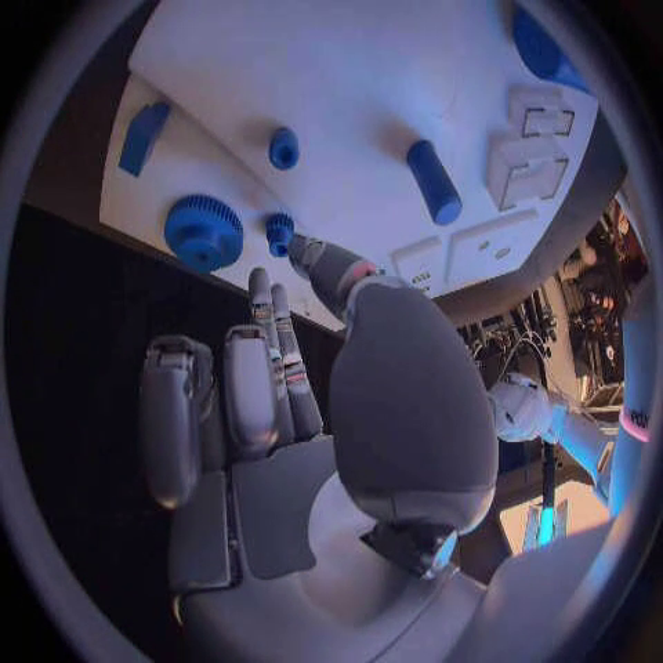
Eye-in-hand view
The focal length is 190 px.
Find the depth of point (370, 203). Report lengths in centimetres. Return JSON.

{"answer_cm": 11.7}

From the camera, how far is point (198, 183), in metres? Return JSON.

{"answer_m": 0.086}

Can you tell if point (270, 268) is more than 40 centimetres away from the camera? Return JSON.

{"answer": false}

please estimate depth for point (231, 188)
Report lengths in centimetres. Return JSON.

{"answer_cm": 9.6}

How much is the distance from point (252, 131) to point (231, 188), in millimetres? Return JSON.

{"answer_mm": 43}

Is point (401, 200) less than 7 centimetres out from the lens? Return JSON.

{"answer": false}

